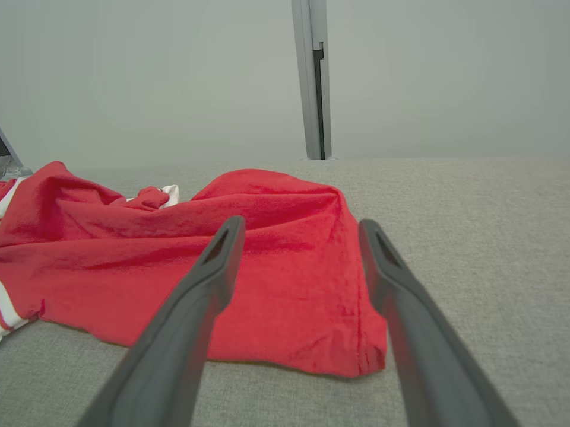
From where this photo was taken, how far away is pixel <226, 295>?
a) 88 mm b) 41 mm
a
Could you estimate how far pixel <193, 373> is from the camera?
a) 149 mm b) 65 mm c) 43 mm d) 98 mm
b
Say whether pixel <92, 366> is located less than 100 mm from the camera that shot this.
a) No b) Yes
a
